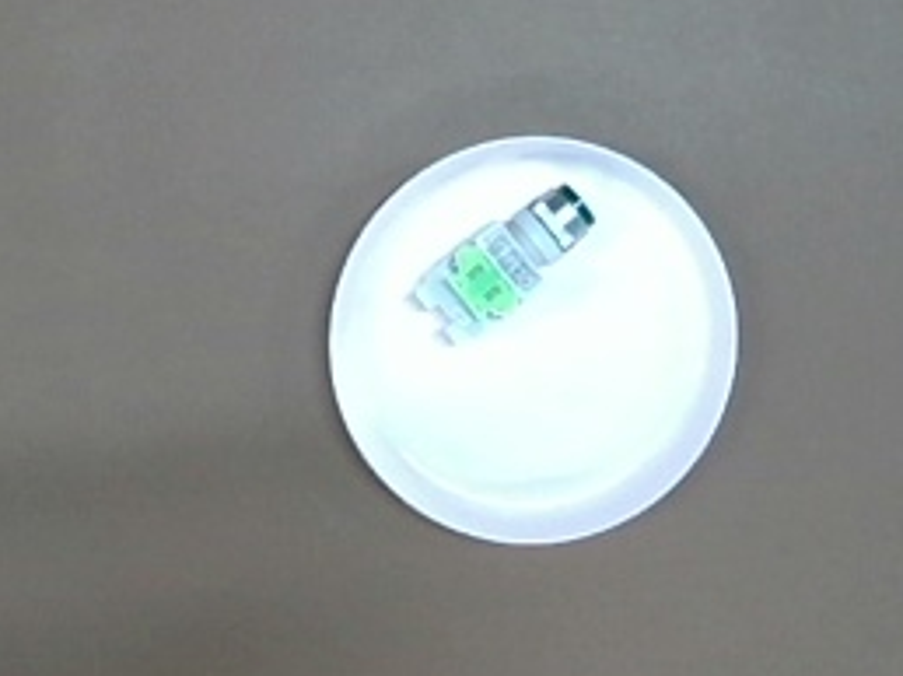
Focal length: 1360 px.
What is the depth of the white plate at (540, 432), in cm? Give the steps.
Actual size ≈ 18.5 cm
Edges: (330, 339), (736, 339)
Size in pixels = 736 - 330 = 406 px
Depth = focal length · actual size / size in pixels = 1360 · 18.5 / 406 = 62.0 cm
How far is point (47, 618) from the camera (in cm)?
64.7
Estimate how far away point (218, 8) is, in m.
0.603
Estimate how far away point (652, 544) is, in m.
0.643
